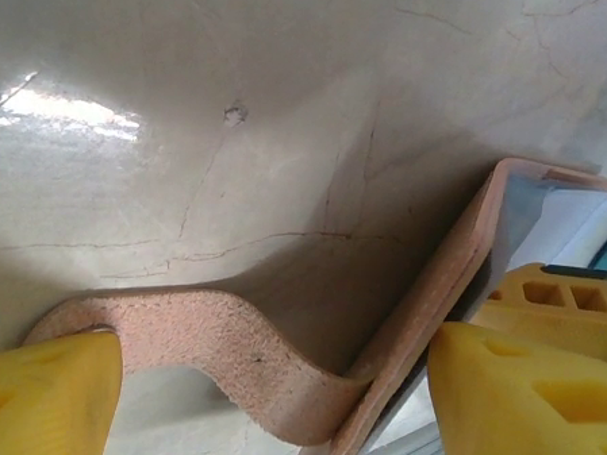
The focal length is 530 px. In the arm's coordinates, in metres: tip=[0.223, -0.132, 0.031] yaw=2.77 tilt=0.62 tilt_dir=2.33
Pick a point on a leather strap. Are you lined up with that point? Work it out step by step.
Leather strap: at (225, 346)
Where the gripper would land if it went straight down: (222, 287)
Error right in the image ≈ -0.002 m
Error up in the image ≈ -0.014 m
Image right, in the arm's axes = (cos(yaw), sin(yaw)) = (cos(2.77), sin(2.77)) = (-0.932, 0.363)
Image up, in the arm's axes = (-sin(yaw), cos(yaw)) = (-0.363, -0.932)
Move = error right × image right + error up × image up = -0.002 × (-0.932, 0.363) + (-0.014) × (-0.363, -0.932) = (0.007, 0.012) m
New position = tip + move = (0.223, -0.132) + (0.007, 0.012) = (0.230, -0.120) m
Length of the move = √(0.007² + 0.012²) = 0.014 m
Lined up (within 0.02 m)? 0.014 < 0.02, so yes
